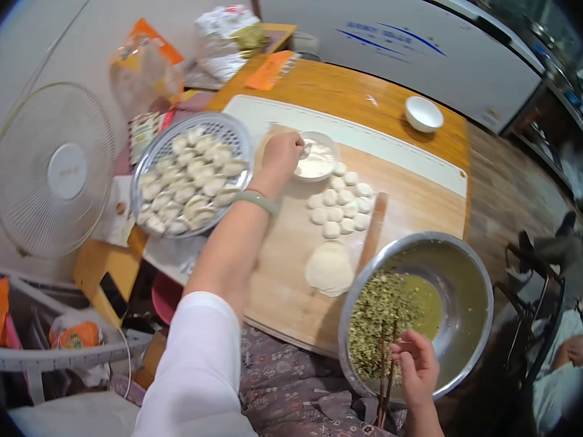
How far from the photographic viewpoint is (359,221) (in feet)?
1.61

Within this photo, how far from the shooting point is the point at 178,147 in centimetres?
46.4

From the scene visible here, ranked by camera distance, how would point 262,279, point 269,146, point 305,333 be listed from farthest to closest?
point 262,279, point 305,333, point 269,146

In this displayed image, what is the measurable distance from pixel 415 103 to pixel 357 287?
2.521ft

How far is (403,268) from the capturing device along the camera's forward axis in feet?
1.43

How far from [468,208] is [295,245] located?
52.0 centimetres

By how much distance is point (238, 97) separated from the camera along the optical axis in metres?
0.66

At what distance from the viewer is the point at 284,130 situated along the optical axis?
0.60 metres

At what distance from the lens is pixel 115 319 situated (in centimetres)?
54.4

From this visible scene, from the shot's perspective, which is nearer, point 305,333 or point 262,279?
point 305,333

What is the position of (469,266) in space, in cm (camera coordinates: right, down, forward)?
(36.1, 10.0, 34.3)

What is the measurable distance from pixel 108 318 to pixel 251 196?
751mm

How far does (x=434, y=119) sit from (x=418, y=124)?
0.14 meters

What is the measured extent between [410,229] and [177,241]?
57.6cm

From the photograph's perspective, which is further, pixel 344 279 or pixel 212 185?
pixel 344 279

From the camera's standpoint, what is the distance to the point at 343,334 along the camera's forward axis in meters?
0.33

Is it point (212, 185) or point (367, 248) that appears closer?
point (212, 185)

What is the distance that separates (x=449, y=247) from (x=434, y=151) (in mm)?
363

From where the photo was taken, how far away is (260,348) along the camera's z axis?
426mm

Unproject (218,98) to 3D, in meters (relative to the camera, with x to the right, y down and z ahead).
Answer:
(-0.259, -0.430, 0.691)

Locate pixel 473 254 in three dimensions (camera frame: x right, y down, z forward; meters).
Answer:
(0.368, 0.074, 0.338)

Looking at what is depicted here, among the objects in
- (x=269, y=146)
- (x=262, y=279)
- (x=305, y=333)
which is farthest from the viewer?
(x=262, y=279)

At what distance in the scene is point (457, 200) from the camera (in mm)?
501
